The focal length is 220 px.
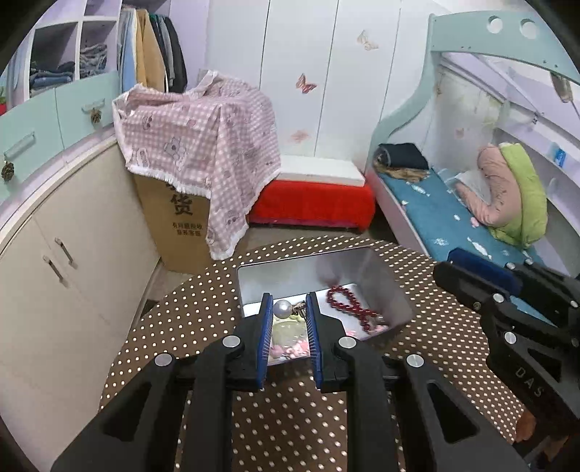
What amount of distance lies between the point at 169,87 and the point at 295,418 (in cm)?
139.7

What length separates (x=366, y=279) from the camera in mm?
249

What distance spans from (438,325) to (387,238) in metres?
1.338

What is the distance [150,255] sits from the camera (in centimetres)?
99.1

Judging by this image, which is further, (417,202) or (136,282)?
(417,202)

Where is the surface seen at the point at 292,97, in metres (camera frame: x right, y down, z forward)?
(0.009, -0.917, 1.204)

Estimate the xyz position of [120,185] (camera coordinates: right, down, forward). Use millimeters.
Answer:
(-684, -233, 687)

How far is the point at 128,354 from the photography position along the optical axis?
0.574ft

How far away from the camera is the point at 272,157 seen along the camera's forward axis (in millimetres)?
1207

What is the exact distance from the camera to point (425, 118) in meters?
1.212

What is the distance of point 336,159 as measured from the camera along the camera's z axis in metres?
1.483

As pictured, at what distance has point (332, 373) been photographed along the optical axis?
0.068m

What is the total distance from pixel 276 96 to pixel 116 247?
1220 millimetres

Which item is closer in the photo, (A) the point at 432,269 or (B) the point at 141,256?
(A) the point at 432,269

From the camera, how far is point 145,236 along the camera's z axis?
937 millimetres

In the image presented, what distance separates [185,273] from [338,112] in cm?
136.4

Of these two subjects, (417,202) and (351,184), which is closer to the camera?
(417,202)

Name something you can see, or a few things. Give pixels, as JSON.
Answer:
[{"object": "pearl earring", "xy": [283, 309]}]
